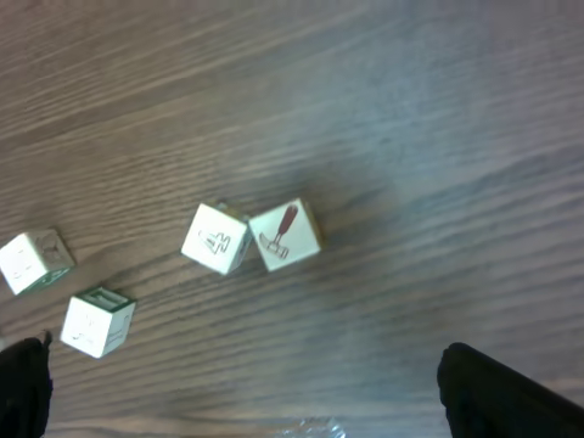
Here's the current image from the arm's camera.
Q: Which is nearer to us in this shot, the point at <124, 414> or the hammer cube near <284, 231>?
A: hammer cube near <284, 231>
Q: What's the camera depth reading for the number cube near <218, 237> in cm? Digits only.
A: 21.3
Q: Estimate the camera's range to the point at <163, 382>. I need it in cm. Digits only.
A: 25.8
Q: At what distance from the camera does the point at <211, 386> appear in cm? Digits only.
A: 25.3
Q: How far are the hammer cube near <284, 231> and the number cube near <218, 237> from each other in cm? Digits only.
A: 3.6
